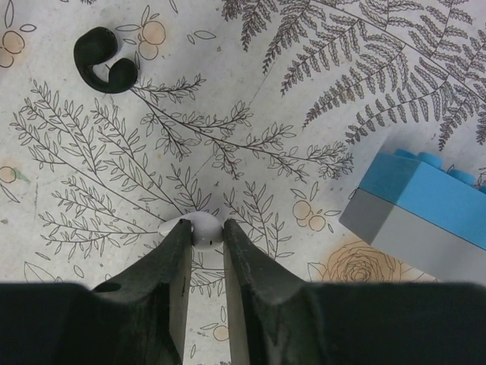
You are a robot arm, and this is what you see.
sideways offset the white earbud located at (x=203, y=222) vs gripper
-> 0.2 cm left
